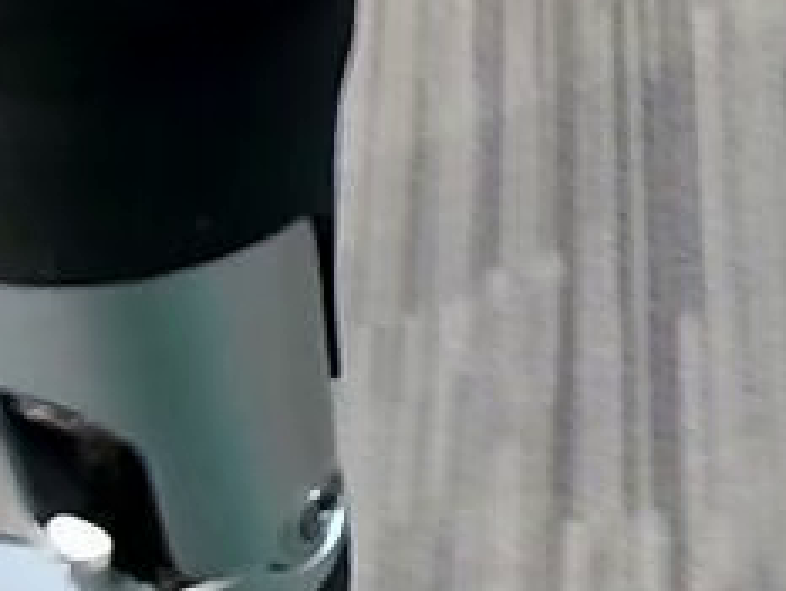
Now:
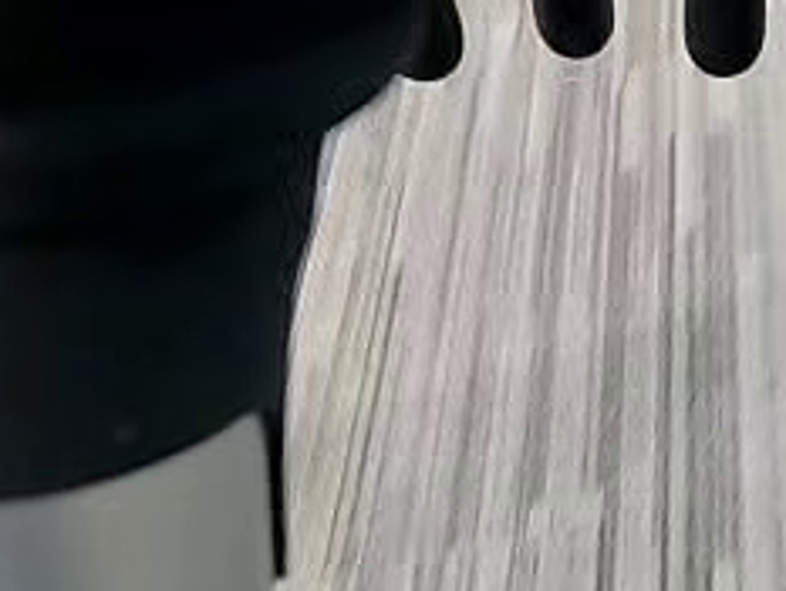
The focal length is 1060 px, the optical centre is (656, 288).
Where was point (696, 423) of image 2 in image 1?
[656, 176]
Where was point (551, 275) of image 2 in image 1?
[497, 28]
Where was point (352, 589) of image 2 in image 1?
hidden
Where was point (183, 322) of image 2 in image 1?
on the gripper
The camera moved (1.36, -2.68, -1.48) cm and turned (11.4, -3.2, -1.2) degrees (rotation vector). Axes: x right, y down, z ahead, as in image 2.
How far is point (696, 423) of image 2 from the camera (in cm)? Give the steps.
Match in image 1: (656, 176)
Lens distortion: small
Corrected for the turn = (656, 176) rotated by (-11.4, 3.2, 1.2) degrees = (716, 388)
Shift in y = 388 − 423 = -35 px
Pixels from centre = 388 − 288 = 100 px
Depth = (focal length × move down − pixels from centre × move ahead) / shift = (1060 × (-2.68) − 100 × (-1.48)) / (-35) = (-2840.8 − (-148)) / (-35) = -2692.8 / (-35) = 76.9 cm
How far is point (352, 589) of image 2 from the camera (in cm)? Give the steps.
Match in image 1: hidden, so can't triangulate
Depth by eye ≈ 86.3 cm
